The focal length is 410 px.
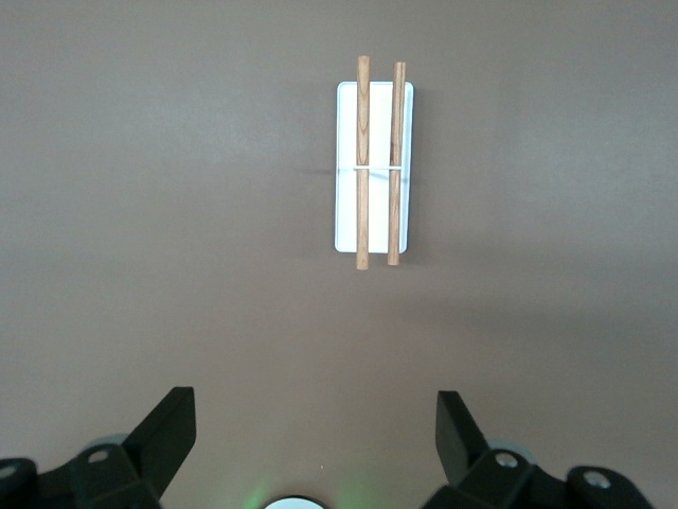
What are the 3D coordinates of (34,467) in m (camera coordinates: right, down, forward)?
(-0.088, 0.059, 0.116)

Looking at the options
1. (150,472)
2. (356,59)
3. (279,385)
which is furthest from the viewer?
(279,385)

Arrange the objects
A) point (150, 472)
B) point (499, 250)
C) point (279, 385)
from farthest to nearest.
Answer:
point (279, 385), point (499, 250), point (150, 472)

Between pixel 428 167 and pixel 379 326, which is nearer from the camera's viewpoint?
pixel 428 167

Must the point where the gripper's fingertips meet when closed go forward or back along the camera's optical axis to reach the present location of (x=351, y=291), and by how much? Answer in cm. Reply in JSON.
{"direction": "forward", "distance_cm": 46.7}

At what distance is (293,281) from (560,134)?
442 millimetres

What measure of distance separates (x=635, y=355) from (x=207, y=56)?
78.1 centimetres

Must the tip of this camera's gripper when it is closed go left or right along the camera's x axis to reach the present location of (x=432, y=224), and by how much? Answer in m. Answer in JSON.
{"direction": "right", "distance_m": 0.144}

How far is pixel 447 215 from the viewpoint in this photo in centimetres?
60.5

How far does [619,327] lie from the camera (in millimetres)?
622

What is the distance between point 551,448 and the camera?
2.167 ft

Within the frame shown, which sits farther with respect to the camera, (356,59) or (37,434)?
(37,434)

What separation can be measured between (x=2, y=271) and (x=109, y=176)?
9.48 inches

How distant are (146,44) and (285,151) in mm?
248

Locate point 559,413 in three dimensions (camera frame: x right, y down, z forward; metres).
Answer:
(0.347, 0.245, 0.650)

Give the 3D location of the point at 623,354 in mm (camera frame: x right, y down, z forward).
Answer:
(435, 148, 629)

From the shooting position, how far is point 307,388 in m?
0.66

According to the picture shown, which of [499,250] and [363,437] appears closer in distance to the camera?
[499,250]

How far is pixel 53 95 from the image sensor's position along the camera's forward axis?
0.60 metres

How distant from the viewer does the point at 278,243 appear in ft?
2.05

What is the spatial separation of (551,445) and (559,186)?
16.33 inches

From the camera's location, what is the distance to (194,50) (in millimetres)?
580

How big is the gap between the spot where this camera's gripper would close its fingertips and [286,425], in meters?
0.56

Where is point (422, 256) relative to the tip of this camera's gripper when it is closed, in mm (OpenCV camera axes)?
(130, -67, 453)

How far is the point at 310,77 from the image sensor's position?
580 millimetres

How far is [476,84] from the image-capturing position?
57.2 centimetres

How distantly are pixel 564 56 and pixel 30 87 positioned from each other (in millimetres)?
765
